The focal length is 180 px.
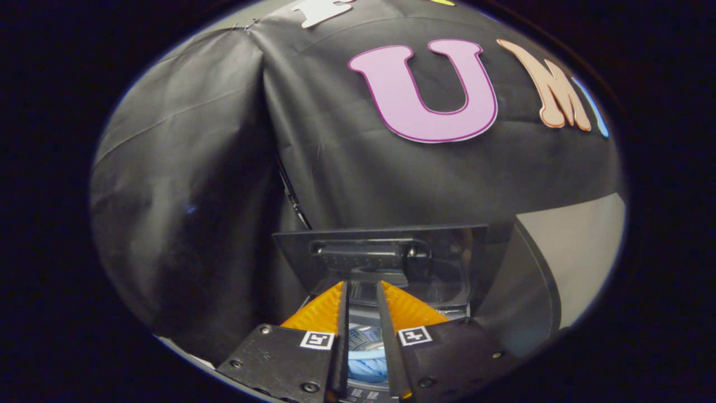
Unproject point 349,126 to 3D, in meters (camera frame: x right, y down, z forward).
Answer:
(-0.027, -0.196, 0.346)

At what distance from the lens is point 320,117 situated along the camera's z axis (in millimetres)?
333

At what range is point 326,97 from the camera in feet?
1.023

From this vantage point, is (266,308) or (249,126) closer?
(249,126)

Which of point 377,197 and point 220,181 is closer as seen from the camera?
point 220,181

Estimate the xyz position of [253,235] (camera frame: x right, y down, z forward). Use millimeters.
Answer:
(-238, 66, 345)

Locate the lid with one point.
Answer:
(386, 257)

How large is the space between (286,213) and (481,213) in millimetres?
471

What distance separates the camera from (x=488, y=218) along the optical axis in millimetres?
365

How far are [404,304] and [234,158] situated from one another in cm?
37.6

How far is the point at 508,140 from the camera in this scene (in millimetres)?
269

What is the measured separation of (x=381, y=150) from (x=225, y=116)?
344mm

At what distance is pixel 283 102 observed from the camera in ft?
1.021

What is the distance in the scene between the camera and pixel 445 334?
5.9 centimetres

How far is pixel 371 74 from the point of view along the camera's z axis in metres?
0.277

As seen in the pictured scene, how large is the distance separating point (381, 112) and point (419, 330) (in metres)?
0.394

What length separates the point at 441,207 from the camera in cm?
39.4

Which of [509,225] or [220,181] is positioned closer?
[220,181]

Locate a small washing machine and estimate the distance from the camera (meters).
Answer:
(364, 337), 0.262 meters
